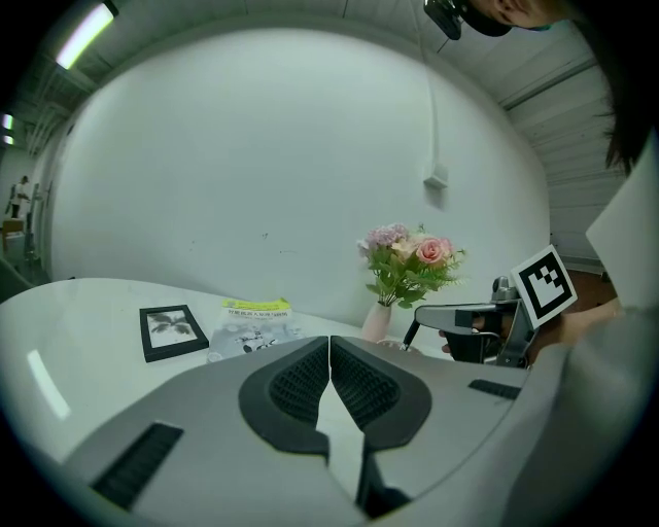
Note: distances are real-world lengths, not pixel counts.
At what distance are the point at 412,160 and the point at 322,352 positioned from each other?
671 millimetres

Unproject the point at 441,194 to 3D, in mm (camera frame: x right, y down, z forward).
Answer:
(440, -275, 513)

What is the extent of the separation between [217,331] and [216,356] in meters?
0.078

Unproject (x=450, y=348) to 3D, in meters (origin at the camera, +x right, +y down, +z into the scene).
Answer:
(0.162, 0.116, 0.164)

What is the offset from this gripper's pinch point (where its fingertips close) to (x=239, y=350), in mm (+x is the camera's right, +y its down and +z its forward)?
(-176, 108, 131)

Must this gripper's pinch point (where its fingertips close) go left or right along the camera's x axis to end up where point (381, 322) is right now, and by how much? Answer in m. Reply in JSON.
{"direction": "right", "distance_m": 0.110}

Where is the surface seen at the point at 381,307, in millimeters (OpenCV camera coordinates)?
(117, 102, 342)

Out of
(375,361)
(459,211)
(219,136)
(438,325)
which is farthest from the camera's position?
(459,211)

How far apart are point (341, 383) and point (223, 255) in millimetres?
513

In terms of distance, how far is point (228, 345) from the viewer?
242 millimetres

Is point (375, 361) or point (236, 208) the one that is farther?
point (236, 208)

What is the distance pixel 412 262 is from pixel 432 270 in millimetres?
42

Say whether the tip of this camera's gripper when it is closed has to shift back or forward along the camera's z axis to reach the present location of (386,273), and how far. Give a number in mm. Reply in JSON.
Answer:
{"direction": "forward", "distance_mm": 212}

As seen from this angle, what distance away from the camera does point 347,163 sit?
1.510ft

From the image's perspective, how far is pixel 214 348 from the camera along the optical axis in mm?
221

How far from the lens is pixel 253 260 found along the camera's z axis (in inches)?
18.16

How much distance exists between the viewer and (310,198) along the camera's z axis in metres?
0.461

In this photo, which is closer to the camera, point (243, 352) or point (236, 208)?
point (243, 352)

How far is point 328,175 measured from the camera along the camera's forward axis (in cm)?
45.9

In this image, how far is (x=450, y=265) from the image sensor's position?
0.816 feet

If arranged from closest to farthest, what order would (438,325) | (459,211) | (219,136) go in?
(438,325), (219,136), (459,211)

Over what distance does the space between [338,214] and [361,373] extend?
456 millimetres

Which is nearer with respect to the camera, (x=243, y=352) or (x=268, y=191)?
(x=243, y=352)

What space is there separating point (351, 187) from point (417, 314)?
423 mm

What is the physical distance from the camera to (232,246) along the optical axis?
44.8 cm

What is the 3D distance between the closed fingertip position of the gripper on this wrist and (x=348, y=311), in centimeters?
42.3

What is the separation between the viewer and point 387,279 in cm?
32.4
